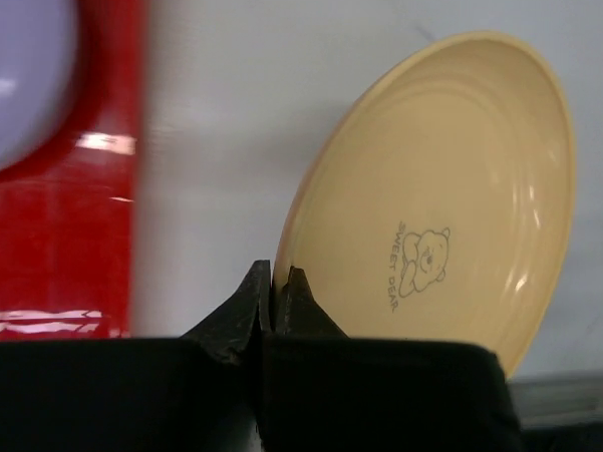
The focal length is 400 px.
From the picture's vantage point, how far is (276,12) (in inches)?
13.54

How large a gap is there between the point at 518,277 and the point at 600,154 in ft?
1.21

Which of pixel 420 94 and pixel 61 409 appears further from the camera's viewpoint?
pixel 420 94

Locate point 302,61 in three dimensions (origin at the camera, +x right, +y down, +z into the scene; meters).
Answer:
(0.001, -0.149, 0.358)

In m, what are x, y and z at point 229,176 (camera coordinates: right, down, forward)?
(-0.065, -0.044, 0.356)

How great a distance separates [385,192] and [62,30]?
23.7 cm

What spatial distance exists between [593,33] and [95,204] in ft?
1.82

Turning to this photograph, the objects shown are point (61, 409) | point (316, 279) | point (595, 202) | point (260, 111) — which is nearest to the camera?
point (61, 409)

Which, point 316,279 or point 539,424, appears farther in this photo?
point 539,424

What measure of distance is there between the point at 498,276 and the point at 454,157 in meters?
0.08

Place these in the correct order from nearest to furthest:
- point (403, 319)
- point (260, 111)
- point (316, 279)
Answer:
point (316, 279)
point (403, 319)
point (260, 111)

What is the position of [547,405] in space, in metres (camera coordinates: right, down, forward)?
(0.333, 0.243, 0.530)

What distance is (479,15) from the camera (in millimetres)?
403

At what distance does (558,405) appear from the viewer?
1.758ft

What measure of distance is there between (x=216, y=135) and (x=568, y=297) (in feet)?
1.58

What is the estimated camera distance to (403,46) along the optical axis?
385 mm

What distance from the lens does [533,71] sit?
0.18m

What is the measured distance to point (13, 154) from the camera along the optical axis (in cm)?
25.7

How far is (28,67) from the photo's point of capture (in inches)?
9.66

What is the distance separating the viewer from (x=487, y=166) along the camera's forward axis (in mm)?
201

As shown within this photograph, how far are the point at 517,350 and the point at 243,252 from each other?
0.24 meters

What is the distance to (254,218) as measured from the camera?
369 millimetres

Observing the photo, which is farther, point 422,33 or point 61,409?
point 422,33
